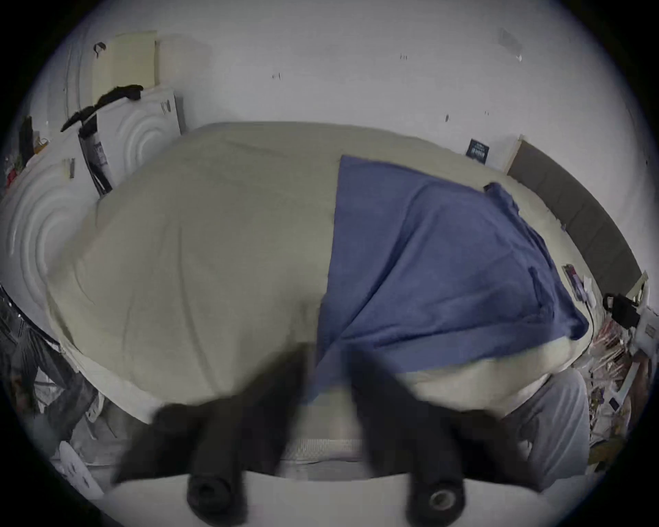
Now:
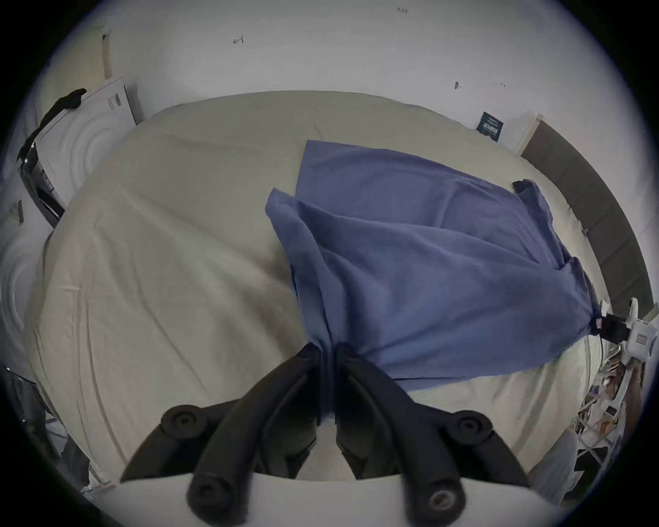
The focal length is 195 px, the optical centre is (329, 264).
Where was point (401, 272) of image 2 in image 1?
[419, 189]
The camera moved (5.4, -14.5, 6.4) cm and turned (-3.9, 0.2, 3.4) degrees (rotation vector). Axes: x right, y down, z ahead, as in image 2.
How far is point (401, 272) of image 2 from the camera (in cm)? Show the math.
In image 1: (419, 189)
Lens distortion: too large to triangulate
Depth by eye ≈ 18.5 cm
